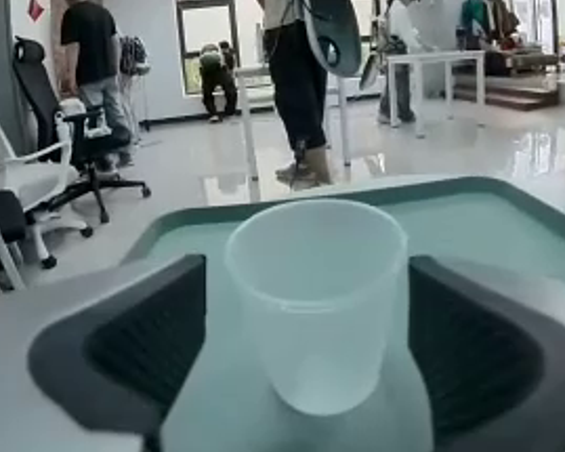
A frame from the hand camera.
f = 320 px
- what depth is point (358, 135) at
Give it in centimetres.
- Around 297.6 centimetres
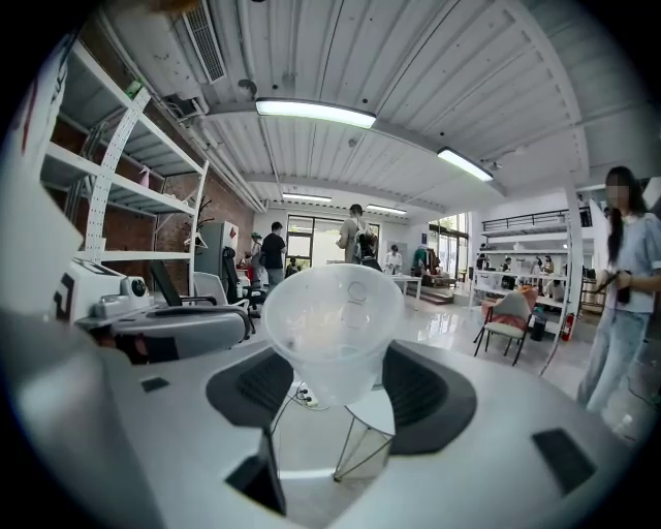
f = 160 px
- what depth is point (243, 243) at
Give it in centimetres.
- Around 404.1 centimetres
